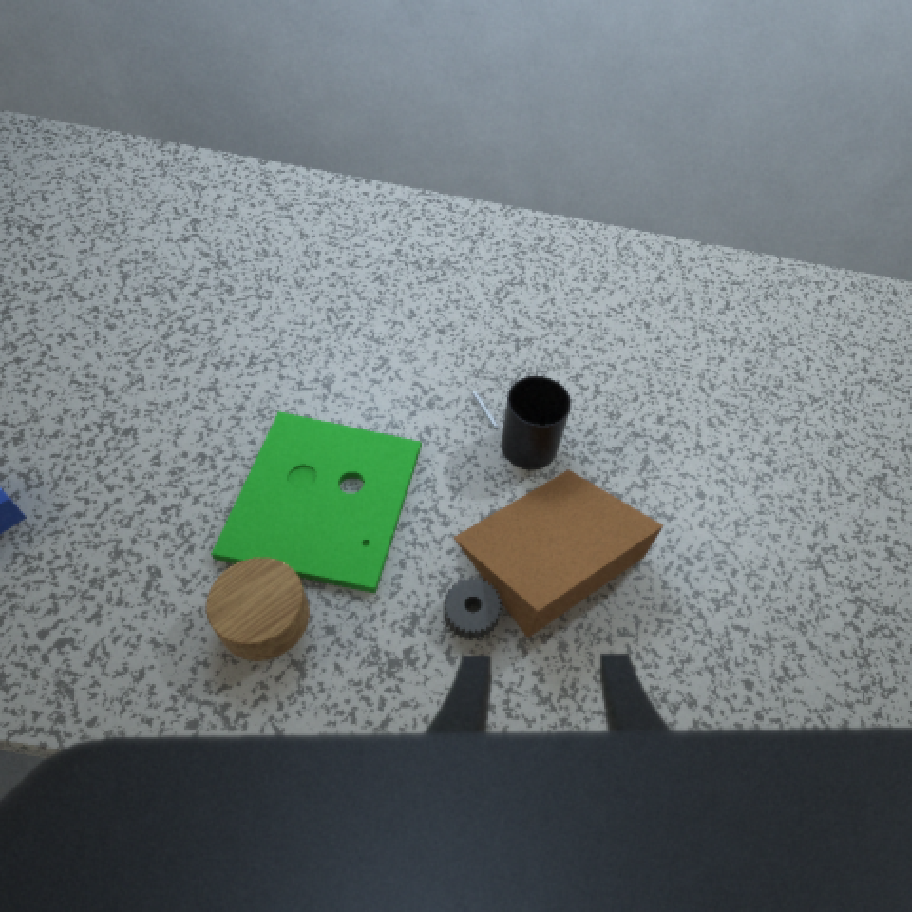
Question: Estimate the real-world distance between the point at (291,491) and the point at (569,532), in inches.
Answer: 7.3 inches.

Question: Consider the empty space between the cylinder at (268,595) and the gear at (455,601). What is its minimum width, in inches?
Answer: 3.2 inches.

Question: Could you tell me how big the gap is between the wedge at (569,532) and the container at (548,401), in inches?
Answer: 0.4 inches.

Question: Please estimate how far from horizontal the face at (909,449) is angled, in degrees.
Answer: 0 degrees.

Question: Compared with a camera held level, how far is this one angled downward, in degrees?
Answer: 56 degrees.

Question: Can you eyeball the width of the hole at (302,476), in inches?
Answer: 0.7 inches.

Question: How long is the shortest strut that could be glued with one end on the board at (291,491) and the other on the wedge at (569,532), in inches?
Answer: 1.5 inches.

